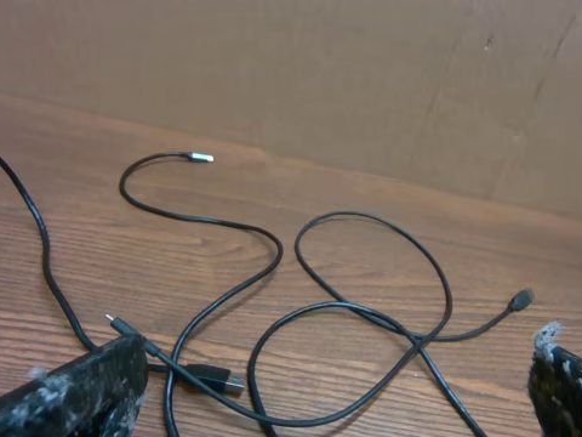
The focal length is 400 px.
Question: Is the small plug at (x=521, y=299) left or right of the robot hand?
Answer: Confirmed: right.

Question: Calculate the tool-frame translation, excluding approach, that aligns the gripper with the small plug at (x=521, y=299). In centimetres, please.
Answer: You'd move 18.8cm right and 18.7cm down.

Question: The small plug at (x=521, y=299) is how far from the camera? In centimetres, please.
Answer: Close to 41.6cm.

